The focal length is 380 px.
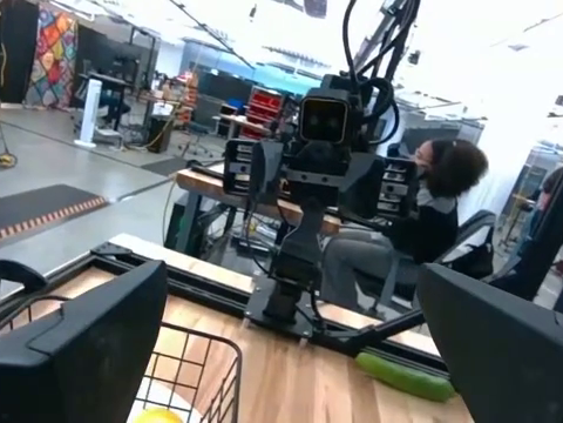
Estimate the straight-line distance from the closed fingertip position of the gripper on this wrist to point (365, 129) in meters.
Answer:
0.311

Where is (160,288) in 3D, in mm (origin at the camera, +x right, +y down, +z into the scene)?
(-32, 20, 97)

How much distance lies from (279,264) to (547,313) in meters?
0.594

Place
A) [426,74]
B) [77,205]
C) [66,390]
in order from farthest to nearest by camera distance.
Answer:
[426,74] > [77,205] > [66,390]

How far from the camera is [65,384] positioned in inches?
2.29

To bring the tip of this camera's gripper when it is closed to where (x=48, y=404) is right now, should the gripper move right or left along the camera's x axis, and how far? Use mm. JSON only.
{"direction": "left", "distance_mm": 40}

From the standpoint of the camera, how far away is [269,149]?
348 millimetres

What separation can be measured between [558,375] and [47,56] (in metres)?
6.611

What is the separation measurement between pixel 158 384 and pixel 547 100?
522.1 centimetres

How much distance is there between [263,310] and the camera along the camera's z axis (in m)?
0.698

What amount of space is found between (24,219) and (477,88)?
4.884 metres

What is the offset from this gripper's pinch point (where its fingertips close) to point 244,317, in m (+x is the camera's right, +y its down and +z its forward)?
(-0.074, 0.175, 0.584)

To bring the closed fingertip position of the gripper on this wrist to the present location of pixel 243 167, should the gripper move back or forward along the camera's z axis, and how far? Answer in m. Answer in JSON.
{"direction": "forward", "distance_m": 0.267}

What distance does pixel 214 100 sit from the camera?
542.5cm

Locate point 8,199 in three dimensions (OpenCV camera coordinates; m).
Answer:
(-2.141, -0.098, 2.871)

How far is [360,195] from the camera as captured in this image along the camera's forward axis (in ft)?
1.206

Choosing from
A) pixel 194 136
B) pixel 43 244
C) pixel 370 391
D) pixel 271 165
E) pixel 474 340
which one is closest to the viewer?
pixel 474 340

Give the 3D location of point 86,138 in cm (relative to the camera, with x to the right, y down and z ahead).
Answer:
(-263.7, -99.1, 500.5)

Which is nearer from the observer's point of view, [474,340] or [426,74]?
[474,340]

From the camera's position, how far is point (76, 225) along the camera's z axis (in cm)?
280.5

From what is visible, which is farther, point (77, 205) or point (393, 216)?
point (77, 205)

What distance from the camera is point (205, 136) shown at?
5.624 meters

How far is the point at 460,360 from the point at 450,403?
67.3 centimetres

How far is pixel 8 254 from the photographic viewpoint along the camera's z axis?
217.2 cm

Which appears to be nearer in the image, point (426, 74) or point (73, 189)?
point (73, 189)

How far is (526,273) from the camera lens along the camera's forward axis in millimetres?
621

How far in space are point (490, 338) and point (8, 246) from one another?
278.1cm
